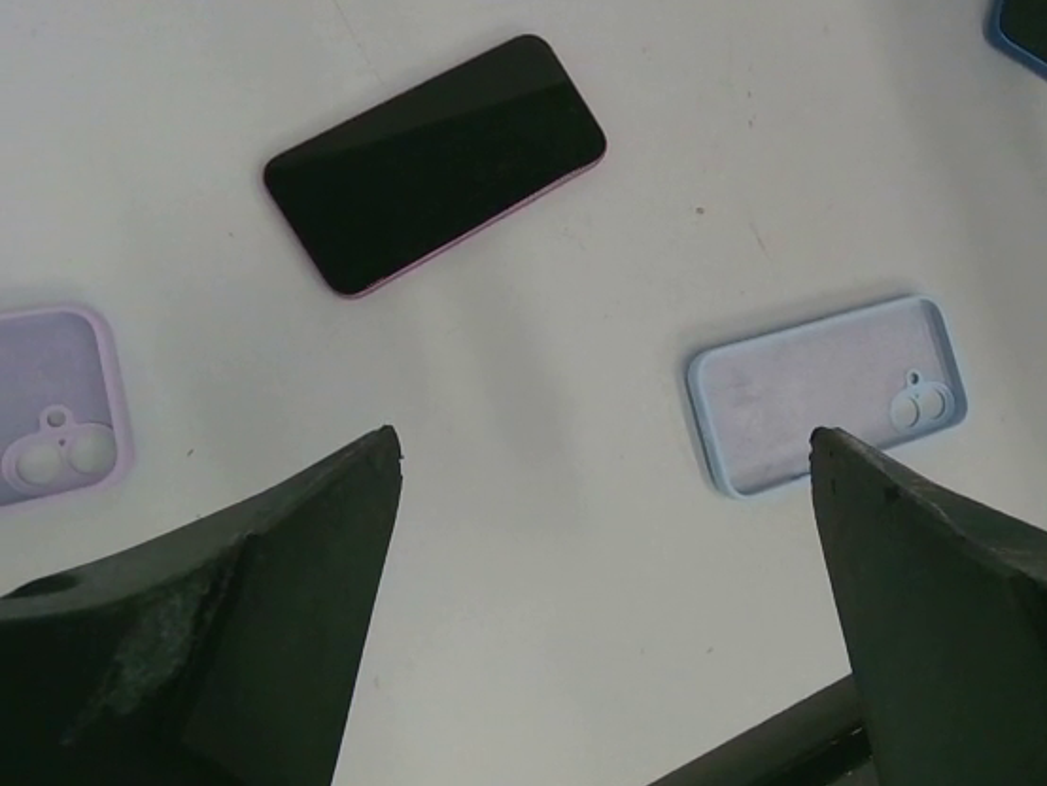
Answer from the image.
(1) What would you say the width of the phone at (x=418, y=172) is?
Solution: Around 7.2 centimeters
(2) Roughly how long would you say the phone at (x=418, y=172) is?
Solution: Around 14.7 centimeters
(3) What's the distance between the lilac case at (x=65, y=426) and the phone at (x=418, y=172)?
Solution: Around 17.7 centimeters
